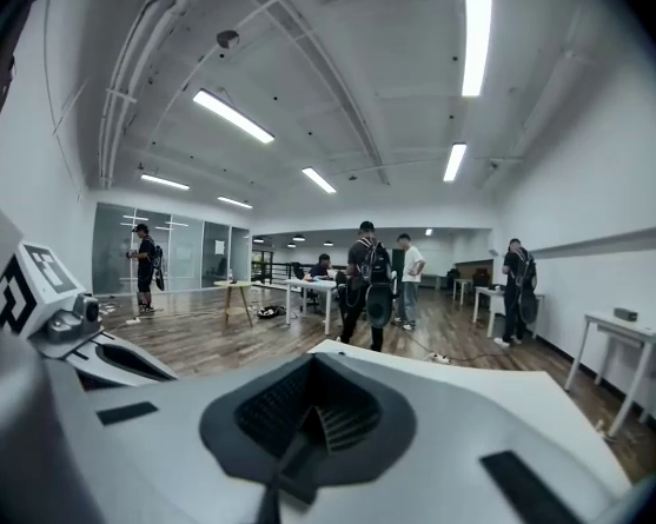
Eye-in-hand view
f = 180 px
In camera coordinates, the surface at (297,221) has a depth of 5.5 meters.
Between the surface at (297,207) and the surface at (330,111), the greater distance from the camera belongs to the surface at (297,207).
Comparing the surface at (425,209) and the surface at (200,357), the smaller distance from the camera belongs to the surface at (200,357).
